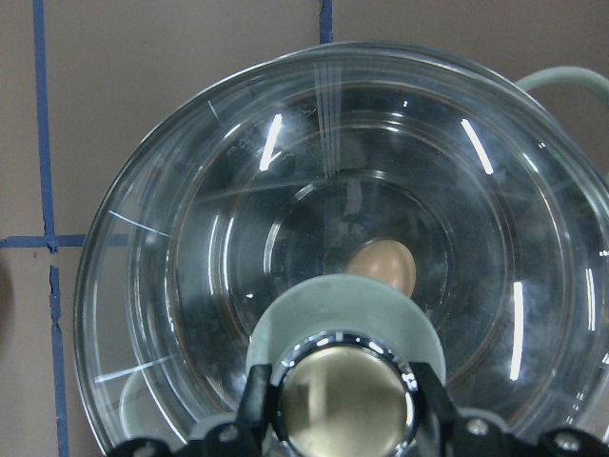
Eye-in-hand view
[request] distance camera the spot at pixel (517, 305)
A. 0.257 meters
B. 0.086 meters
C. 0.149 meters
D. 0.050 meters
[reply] A. 0.257 meters
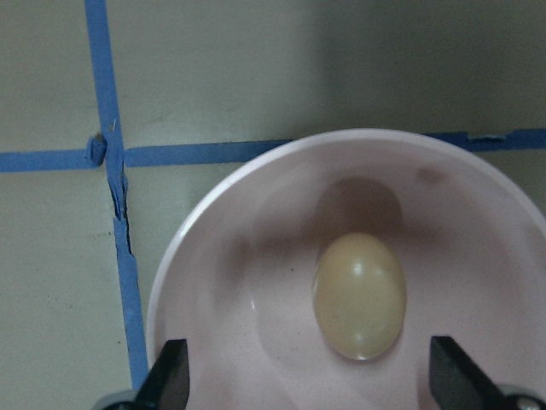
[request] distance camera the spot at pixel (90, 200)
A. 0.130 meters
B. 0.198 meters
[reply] B. 0.198 meters
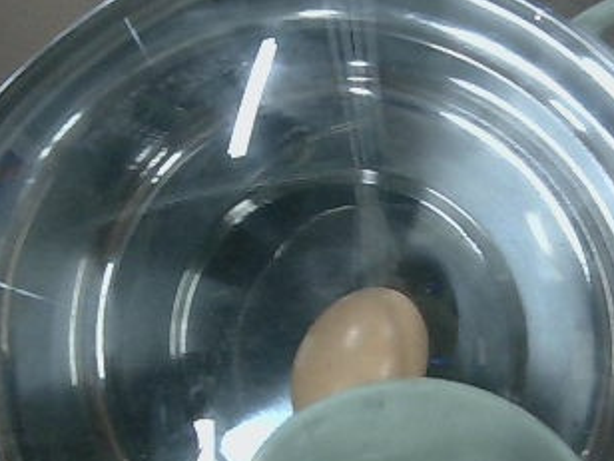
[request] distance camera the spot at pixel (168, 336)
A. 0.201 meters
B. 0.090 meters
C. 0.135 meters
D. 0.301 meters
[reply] D. 0.301 meters
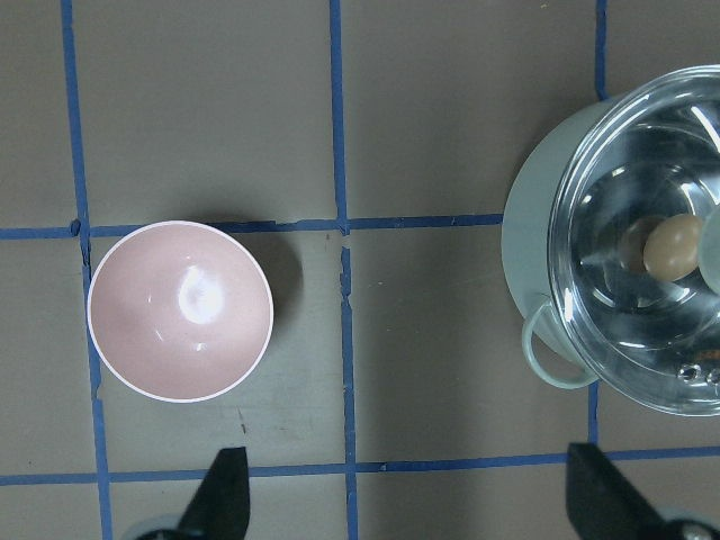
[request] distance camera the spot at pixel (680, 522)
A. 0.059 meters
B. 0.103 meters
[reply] B. 0.103 meters
